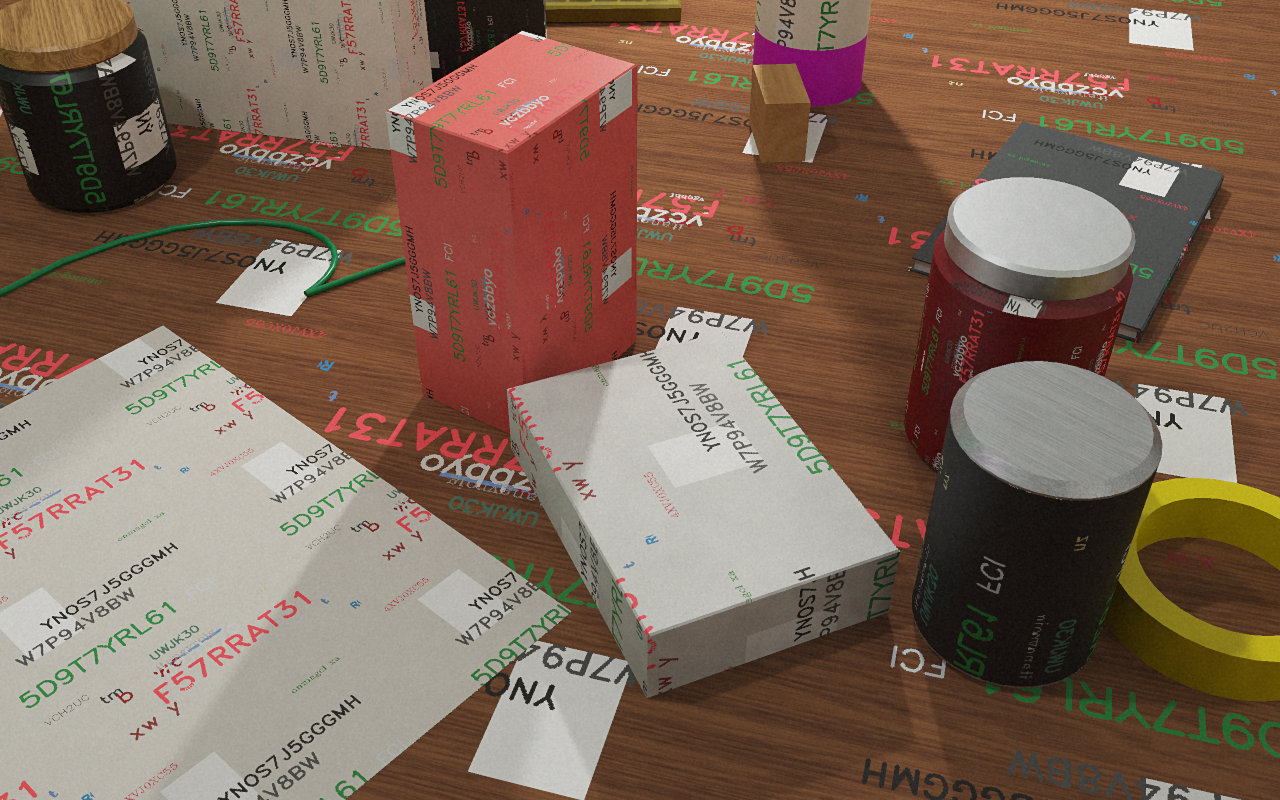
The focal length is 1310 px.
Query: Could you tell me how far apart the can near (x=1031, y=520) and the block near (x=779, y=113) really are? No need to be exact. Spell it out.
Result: Four hundred seventeen millimetres.
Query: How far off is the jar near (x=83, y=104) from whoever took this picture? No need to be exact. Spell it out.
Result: Seven hundred thirty millimetres.
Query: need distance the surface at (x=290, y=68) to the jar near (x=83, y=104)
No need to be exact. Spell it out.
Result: One hundred thirty-one millimetres.
